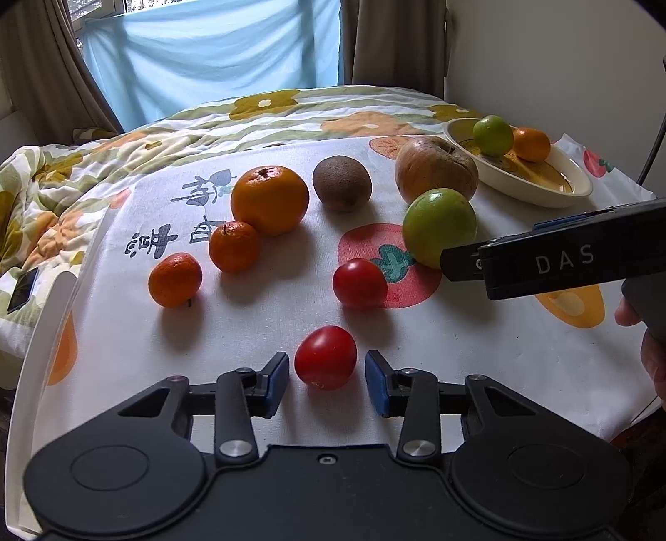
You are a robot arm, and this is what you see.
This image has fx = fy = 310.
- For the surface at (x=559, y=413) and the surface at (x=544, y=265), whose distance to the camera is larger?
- The surface at (x=559, y=413), it's more distant.
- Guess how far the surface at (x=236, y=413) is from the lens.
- The depth is 7.6 cm.
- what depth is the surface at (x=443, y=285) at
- Roughly 20.0 cm from the viewpoint.
